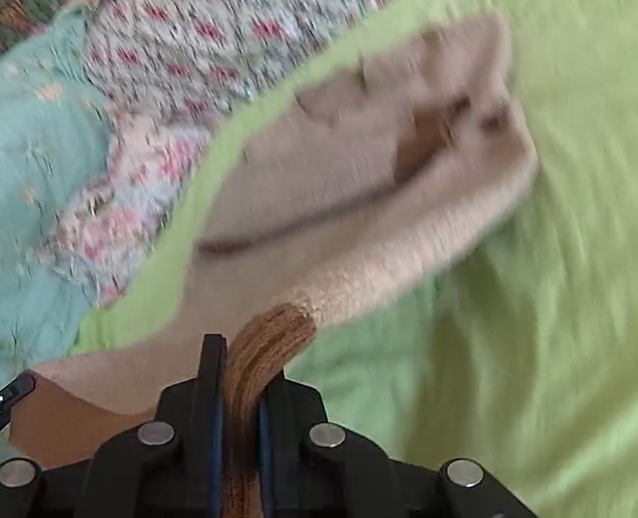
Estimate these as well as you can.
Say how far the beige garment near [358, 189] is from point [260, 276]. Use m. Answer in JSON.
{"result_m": 0.140}

